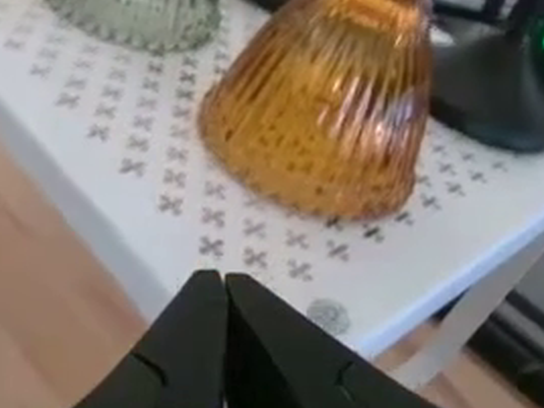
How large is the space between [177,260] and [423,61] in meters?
0.09

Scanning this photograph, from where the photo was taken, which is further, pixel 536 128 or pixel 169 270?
pixel 536 128

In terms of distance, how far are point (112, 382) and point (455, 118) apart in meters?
0.20

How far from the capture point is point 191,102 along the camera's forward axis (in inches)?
8.02

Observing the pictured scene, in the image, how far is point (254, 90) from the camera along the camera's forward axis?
0.18 metres

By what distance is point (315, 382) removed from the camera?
0.233 feet

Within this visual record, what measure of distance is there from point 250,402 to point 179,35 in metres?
0.16

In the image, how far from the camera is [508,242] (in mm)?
211

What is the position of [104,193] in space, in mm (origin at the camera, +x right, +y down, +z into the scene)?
(-41, -2, 158)

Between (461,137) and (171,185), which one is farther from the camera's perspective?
(461,137)

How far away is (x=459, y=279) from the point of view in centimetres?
18.8

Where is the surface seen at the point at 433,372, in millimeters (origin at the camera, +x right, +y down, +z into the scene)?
(83, 89, 373)

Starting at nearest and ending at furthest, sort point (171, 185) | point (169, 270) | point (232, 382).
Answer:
point (232, 382), point (169, 270), point (171, 185)

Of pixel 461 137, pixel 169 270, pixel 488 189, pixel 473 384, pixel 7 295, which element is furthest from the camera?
pixel 473 384

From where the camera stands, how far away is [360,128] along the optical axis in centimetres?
17.9

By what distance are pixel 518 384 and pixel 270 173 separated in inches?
10.94

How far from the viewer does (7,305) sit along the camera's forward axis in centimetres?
30.5

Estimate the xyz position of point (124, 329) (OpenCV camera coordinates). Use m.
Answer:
(-0.073, 0.062, 0.322)

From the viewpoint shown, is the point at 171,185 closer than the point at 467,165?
Yes

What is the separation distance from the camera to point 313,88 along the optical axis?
176 millimetres

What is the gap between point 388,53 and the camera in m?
0.18

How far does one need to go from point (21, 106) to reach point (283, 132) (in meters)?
0.07
